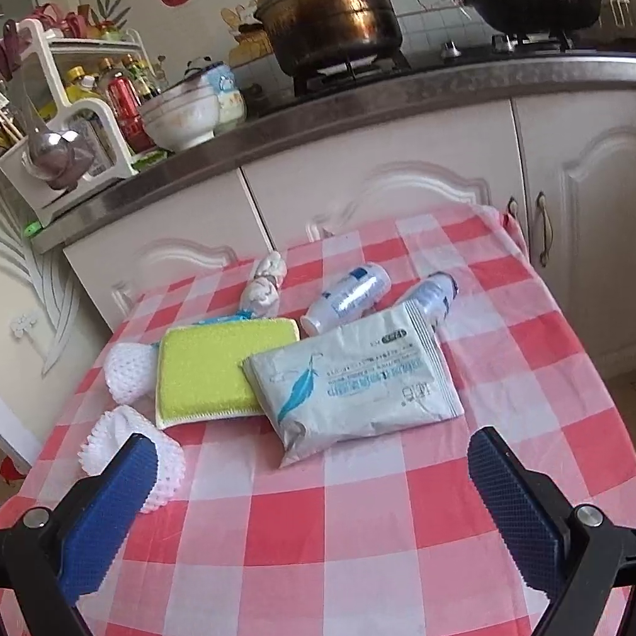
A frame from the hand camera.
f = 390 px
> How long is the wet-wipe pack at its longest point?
around 13 centimetres
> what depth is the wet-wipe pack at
around 27 centimetres
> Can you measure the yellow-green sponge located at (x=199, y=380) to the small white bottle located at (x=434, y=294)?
around 21 centimetres
